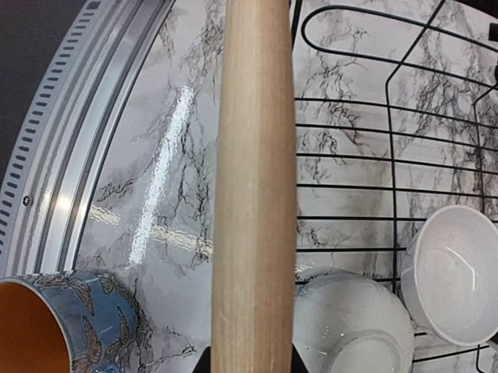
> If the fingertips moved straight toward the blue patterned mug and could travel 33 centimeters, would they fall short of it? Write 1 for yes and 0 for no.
0
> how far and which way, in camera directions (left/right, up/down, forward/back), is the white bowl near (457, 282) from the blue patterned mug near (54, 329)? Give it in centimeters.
35.6 centimeters right; 4.0 centimeters up; 0.1 centimeters back.
